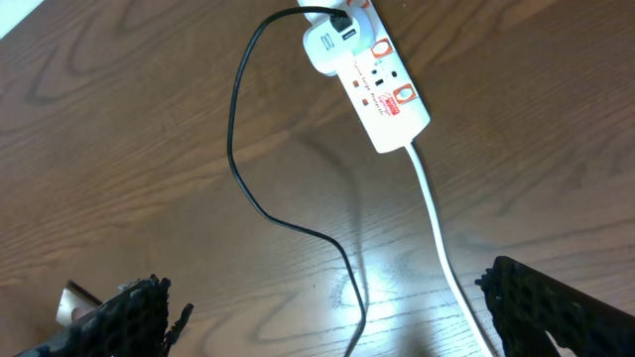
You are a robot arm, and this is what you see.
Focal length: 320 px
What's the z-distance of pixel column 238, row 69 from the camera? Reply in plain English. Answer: It's 40.7 cm away.
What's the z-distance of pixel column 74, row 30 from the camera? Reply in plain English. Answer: It's 46.2 cm away.
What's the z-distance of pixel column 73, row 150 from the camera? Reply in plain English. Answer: It's 49.2 cm away.
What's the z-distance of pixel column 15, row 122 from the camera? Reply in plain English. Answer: It's 51.4 cm away.
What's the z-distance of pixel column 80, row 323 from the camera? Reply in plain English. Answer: It's 6.8 cm away.
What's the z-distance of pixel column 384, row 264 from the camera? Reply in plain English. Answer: It's 39.4 cm away.
